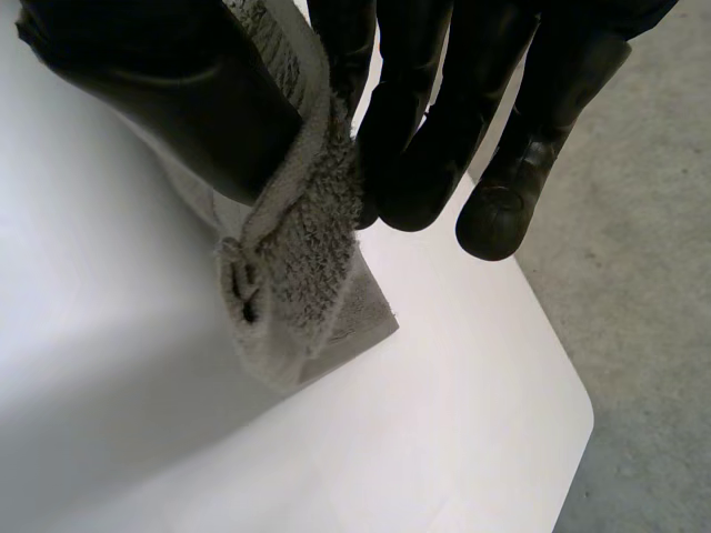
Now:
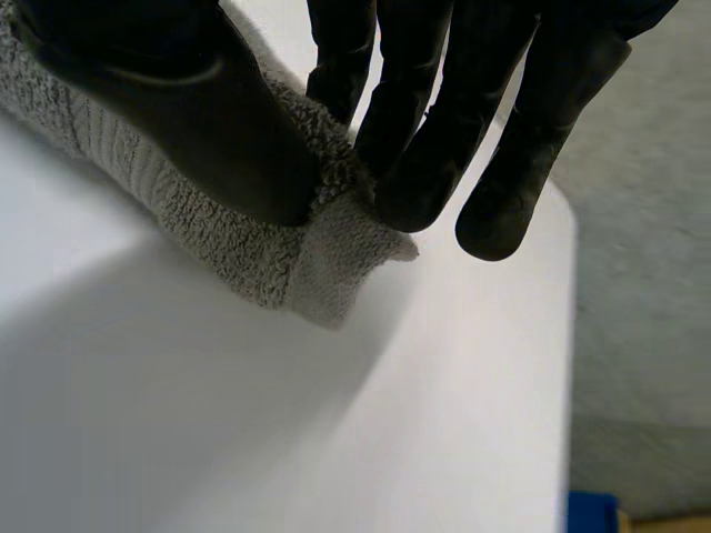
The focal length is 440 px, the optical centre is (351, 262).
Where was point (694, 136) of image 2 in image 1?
[709, 395]
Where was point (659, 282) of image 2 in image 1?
[659, 499]
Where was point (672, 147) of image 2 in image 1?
[689, 396]
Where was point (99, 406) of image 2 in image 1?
out of view
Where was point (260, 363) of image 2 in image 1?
out of view
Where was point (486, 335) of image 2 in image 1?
out of view
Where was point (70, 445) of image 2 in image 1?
out of view
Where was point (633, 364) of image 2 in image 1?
out of view
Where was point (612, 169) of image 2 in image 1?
[636, 394]
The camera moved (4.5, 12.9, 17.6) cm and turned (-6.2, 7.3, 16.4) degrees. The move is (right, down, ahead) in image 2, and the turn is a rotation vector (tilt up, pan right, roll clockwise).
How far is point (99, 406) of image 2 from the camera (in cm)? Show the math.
Same point in image 1: out of view, so can't triangulate
Depth by eye ≈ 13.1 cm
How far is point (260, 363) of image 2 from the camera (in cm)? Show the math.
Same point in image 1: out of view, so can't triangulate
Depth by eye ≈ 17.0 cm
